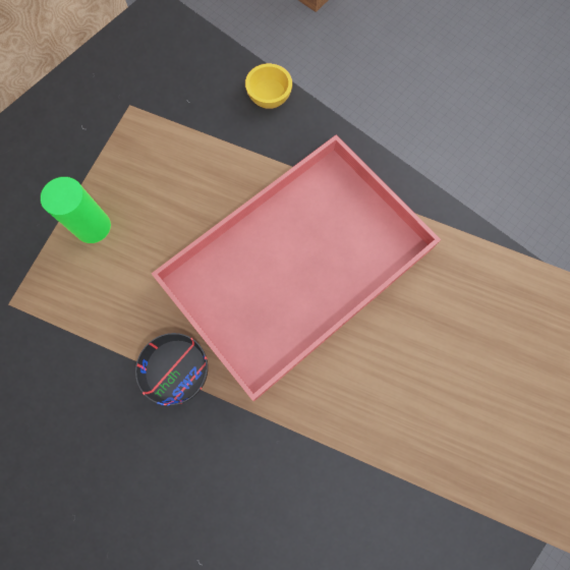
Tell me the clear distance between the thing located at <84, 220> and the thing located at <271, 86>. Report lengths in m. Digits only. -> 0.214
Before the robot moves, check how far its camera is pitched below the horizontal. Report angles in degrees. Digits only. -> 74
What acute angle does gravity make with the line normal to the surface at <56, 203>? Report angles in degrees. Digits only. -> 0
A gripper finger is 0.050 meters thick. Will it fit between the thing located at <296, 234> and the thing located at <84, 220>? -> yes
